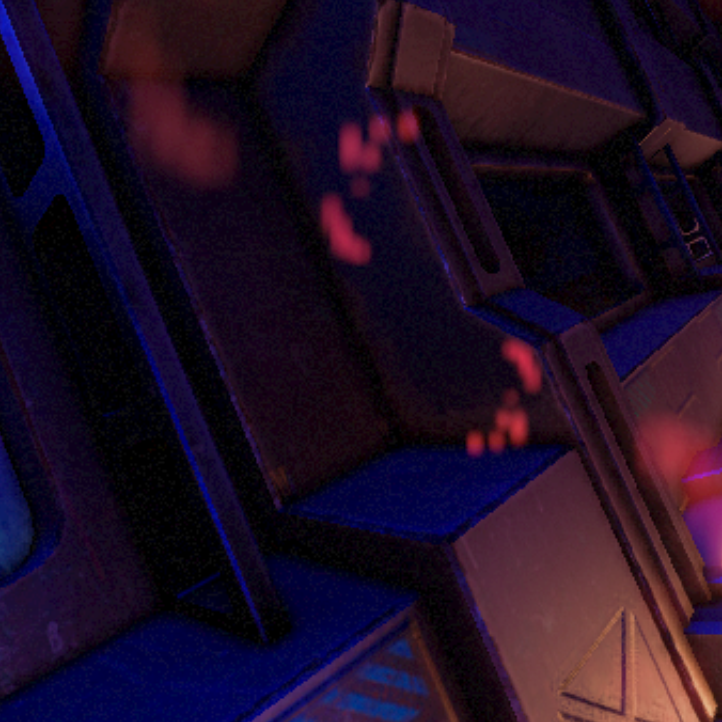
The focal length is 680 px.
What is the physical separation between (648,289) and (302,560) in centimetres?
486

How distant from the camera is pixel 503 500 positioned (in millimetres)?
1446

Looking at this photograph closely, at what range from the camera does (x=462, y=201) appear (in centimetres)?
201

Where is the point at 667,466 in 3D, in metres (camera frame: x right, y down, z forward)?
(1.44, 0.48, 3.06)

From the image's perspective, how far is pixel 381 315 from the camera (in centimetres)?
198

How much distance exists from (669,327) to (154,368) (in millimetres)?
3603

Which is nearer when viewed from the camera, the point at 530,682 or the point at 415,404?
the point at 530,682

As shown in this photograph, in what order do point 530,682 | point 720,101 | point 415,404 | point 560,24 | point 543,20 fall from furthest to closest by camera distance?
point 720,101 → point 560,24 → point 543,20 → point 415,404 → point 530,682

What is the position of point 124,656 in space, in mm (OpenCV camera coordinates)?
(-469, 600, 1537)

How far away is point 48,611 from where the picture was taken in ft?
5.25

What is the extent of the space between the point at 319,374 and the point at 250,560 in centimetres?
64

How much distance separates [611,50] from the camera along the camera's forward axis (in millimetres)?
5600

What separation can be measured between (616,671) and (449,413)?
0.74 m

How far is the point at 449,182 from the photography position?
2.02m

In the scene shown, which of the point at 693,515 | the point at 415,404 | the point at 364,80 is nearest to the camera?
the point at 364,80

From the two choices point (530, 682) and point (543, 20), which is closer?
point (530, 682)

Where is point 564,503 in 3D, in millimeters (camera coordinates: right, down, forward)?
(481, 324, 1563)

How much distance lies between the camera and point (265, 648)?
55.0 inches

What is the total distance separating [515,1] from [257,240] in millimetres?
3025

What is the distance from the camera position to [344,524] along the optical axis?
5.11 feet

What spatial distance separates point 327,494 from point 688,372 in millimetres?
2899

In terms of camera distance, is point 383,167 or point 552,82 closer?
point 383,167

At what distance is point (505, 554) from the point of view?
140cm
